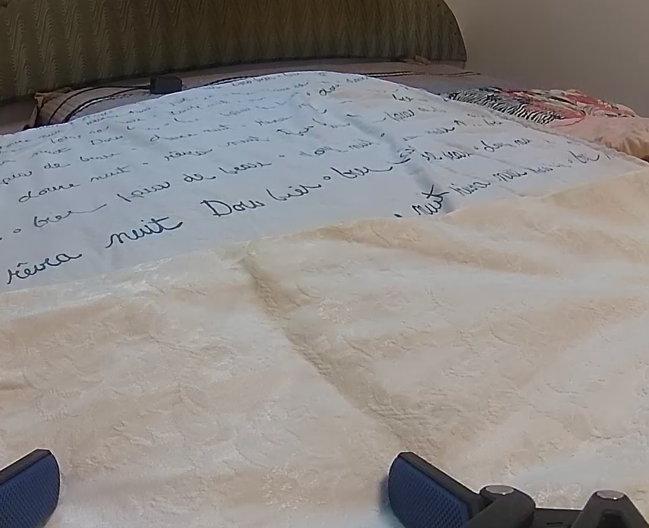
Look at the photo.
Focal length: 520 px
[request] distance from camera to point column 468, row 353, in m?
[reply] about 0.189 m
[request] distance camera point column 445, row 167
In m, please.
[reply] about 0.407 m
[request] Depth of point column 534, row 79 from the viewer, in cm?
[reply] about 196.6 cm
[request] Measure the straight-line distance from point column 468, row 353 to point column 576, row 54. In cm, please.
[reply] about 206.4 cm
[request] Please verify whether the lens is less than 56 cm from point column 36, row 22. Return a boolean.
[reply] false
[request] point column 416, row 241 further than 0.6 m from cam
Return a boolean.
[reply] false
